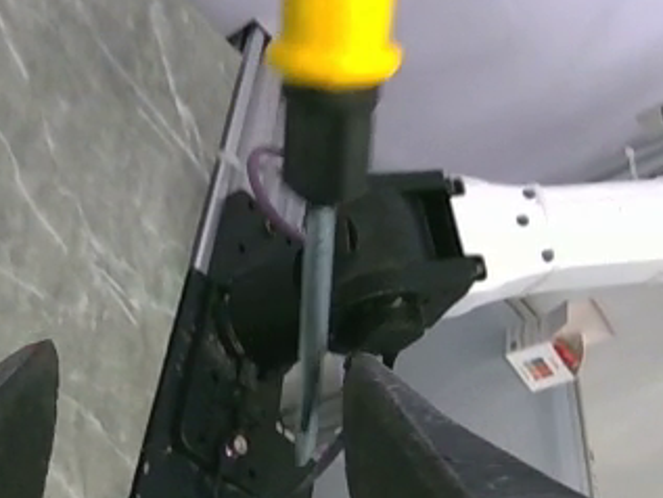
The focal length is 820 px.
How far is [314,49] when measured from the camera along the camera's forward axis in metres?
0.110

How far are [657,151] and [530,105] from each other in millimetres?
110

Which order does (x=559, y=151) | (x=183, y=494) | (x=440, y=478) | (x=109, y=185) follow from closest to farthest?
(x=440, y=478), (x=183, y=494), (x=109, y=185), (x=559, y=151)

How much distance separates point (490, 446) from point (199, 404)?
35.4 cm

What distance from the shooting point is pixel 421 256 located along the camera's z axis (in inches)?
16.22

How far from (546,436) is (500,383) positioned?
0.091 meters

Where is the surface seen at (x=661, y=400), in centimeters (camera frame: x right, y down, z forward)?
(42.5, 19.7, 111.0)

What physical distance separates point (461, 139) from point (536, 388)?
274 millimetres

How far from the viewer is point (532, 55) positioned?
0.694 m

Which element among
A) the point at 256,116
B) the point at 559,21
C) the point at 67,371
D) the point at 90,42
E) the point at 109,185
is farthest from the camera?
the point at 559,21

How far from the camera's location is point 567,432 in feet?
2.968

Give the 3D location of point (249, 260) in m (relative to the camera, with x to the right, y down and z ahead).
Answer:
(-0.054, 0.008, 0.530)

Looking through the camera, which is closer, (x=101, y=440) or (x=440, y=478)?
(x=440, y=478)

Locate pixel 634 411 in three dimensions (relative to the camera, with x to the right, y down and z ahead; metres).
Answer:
(0.397, 0.215, 1.128)

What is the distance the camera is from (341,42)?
0.110 meters

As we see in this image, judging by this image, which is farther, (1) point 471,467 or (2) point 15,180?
(2) point 15,180

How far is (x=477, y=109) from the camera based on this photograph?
735mm

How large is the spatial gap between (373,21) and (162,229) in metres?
0.390

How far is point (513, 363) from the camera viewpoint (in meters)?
0.838

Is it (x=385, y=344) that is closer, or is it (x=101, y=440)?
(x=101, y=440)

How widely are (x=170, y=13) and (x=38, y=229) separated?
246mm

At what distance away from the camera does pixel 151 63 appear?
54.5 centimetres

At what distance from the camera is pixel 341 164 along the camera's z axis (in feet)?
0.384
